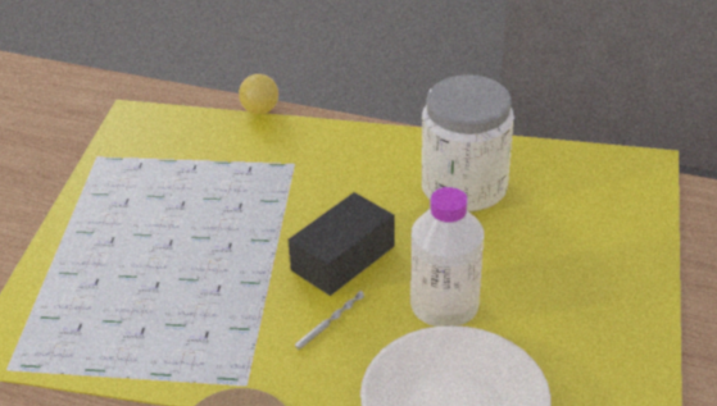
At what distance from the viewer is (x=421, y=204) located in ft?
3.631

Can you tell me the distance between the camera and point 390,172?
1146mm

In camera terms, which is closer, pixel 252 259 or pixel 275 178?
pixel 252 259

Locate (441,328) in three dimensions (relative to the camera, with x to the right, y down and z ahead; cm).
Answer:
(7.0, 10.5, 94.9)

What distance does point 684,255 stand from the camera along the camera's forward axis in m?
1.047

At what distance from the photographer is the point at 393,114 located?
97.05 inches

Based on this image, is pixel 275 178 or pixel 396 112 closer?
pixel 275 178

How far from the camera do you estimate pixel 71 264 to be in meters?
1.052

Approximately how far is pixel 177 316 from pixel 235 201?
162mm

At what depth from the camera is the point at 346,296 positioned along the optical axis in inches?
39.86

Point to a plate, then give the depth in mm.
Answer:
[455,398], 915 mm

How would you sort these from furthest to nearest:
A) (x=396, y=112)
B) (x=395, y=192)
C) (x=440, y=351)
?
(x=396, y=112), (x=395, y=192), (x=440, y=351)

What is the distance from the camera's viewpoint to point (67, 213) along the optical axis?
111.0cm

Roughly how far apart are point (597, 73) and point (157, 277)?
139.6 centimetres

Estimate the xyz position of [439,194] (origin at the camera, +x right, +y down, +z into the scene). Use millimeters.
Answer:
(66, -7, 930)

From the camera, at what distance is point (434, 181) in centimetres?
108.3

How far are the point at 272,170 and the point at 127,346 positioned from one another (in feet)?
0.870

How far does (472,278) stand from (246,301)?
20.5 cm
